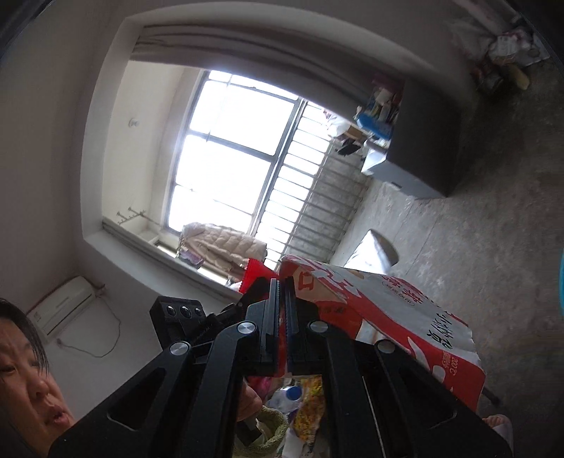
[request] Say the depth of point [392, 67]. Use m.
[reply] 0.86 metres.
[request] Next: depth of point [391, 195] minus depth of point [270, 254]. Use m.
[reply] -1.28 metres.
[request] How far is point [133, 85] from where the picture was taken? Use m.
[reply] 1.46 metres.
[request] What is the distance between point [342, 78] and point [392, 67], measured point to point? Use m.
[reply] 0.33 metres.
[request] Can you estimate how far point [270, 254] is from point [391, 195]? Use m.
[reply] 1.74 metres.
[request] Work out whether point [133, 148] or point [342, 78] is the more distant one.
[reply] Point [133, 148].
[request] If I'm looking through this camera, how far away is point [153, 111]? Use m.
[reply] 2.01 metres.
